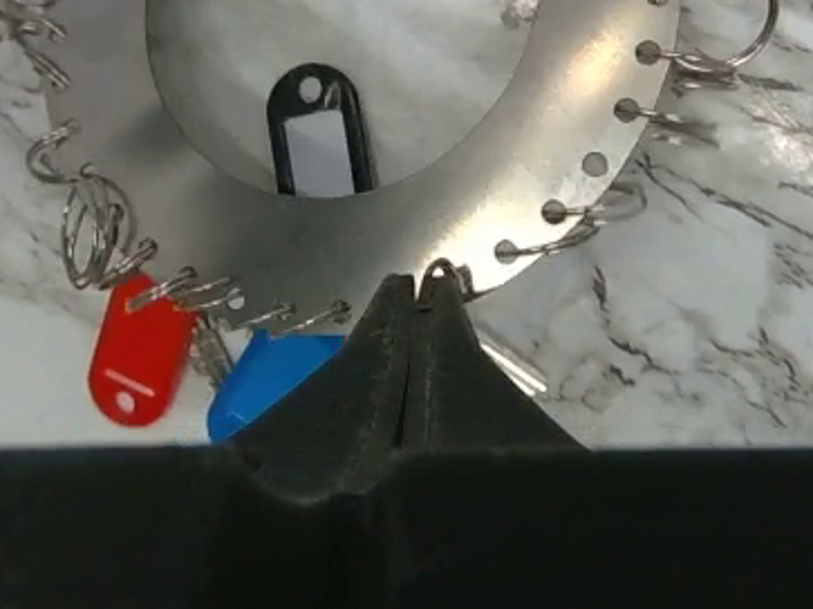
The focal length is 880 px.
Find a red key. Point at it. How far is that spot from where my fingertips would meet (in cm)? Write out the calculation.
Where the fingertips would meet: at (420, 298), depth ≈ 14.9 cm
Red key: at (139, 361), depth ≈ 21.3 cm
Ahead = object depth - fingertip depth = 21.3 - 14.9 = 6.4 cm
Right of the fingertips ≈ -7.1 cm
Down from the fingertips ≈ 2.4 cm
Distance = sqrt(ahead^2 + right^2 + down^2) = sqrt(6.4^2 + (-7.1)^2 + 2.4^2) = 9.9 cm
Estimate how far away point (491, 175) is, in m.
0.18
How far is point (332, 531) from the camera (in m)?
0.04
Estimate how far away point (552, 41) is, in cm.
17.8
